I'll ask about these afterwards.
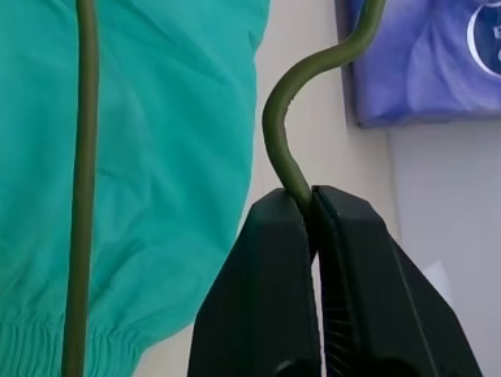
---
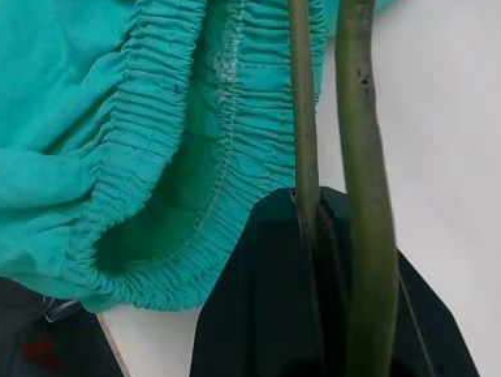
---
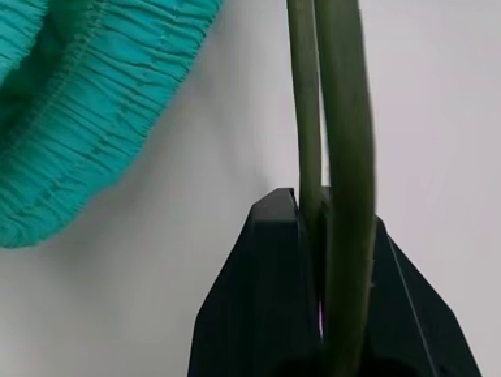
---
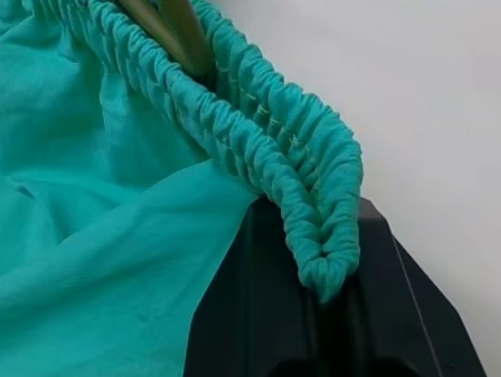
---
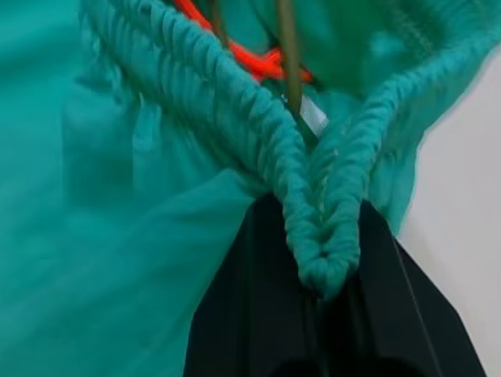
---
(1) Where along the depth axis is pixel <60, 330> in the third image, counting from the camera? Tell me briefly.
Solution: Close to 11.7 centimetres.
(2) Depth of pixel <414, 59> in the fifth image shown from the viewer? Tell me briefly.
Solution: 12.6 centimetres, roughly.
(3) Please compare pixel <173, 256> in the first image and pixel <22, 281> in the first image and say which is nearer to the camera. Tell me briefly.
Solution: Pixel <22, 281> in the first image is the nearer one.
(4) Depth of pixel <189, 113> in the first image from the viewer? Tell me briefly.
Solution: 27.3 centimetres from the camera.
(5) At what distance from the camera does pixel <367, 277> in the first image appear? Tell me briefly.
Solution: That's 7.0 centimetres.
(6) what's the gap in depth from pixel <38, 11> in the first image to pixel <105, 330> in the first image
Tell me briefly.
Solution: About 2.8 centimetres further away.
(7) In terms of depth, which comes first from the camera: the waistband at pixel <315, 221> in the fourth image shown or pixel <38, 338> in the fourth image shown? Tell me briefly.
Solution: Pretty sure it's the waistband at pixel <315, 221> in the fourth image shown.
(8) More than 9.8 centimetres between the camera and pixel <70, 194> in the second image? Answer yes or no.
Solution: Yes
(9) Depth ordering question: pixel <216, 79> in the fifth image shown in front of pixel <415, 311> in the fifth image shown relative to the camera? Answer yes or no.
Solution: No
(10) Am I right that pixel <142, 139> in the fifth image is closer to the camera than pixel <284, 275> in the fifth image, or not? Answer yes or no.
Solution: No
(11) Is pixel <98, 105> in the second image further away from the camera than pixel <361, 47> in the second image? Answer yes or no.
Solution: Yes
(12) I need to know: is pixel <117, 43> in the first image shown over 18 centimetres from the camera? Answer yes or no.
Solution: Yes
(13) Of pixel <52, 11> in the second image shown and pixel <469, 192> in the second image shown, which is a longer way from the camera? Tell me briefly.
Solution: Pixel <469, 192> in the second image shown, by depth.
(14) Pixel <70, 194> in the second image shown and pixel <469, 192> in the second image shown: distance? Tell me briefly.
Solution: Around 13.5 centimetres.
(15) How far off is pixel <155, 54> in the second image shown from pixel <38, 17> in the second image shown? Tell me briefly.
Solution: Estimated: 3.9 centimetres.
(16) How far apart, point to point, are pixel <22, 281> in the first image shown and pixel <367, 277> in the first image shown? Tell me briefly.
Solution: Estimated: 13.3 centimetres.
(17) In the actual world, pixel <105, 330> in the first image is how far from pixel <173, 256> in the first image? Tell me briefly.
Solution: About 5.2 centimetres.
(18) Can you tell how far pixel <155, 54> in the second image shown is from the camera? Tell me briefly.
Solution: 12.2 centimetres or so.
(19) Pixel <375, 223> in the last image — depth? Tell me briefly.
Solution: Pixel <375, 223> in the last image sits about 7.2 centimetres away.
